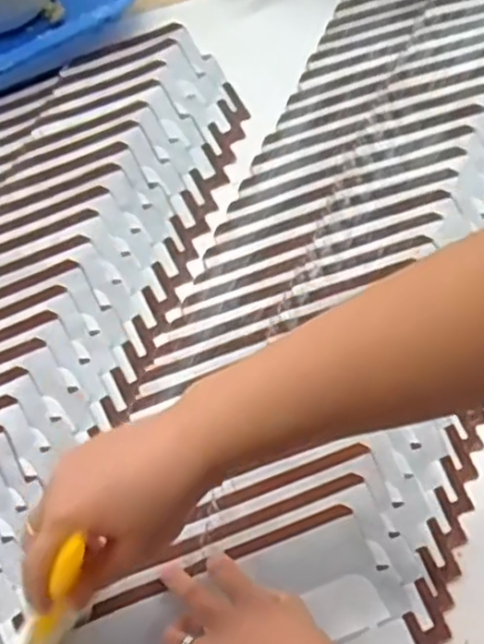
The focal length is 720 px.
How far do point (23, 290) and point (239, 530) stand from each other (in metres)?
0.25

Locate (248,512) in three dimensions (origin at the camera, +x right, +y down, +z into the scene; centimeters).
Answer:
(0.5, 13.6, 50.1)

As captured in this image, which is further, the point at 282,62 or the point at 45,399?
the point at 282,62

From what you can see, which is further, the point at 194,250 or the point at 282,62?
the point at 282,62

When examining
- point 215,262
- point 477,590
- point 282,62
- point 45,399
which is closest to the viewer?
point 477,590

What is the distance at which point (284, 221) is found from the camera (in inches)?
24.30

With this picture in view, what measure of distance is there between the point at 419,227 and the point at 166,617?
1.216 feet

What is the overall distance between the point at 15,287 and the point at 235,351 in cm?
18.1

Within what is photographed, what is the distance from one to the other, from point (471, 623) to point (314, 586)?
10.9cm

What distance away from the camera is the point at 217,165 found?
646mm

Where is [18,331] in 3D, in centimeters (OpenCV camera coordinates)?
(-17.3, 0.9, 55.5)

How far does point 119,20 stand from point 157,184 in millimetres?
188

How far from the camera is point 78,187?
618mm

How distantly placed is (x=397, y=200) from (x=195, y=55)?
0.775ft

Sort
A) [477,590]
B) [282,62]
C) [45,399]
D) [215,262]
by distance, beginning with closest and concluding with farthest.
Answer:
[477,590], [45,399], [215,262], [282,62]

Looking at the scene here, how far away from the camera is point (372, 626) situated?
1.525ft

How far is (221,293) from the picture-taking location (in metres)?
0.59

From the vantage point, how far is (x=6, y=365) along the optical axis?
1.775ft

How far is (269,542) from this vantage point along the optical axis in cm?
48.4

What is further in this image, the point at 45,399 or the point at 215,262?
the point at 215,262

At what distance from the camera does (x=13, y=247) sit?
1.921 feet

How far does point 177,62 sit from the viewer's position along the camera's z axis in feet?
2.26

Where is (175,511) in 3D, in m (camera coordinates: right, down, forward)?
(-0.032, 0.091, 0.337)
